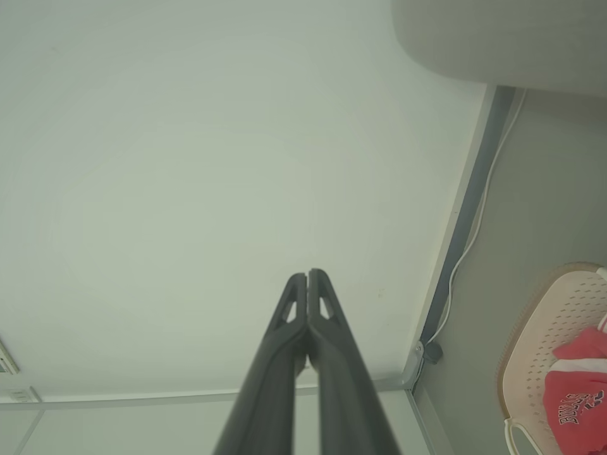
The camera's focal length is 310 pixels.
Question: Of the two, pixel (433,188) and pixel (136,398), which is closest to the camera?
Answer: pixel (433,188)

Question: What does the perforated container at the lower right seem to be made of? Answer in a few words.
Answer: Plastic

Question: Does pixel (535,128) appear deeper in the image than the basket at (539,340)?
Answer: yes

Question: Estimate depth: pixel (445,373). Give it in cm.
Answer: 90.1 cm

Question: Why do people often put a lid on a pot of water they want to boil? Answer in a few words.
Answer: To trap heat and boil faster

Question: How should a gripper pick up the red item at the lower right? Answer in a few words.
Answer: Pinch a fold and lift gently

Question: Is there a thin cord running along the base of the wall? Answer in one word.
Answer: Yes

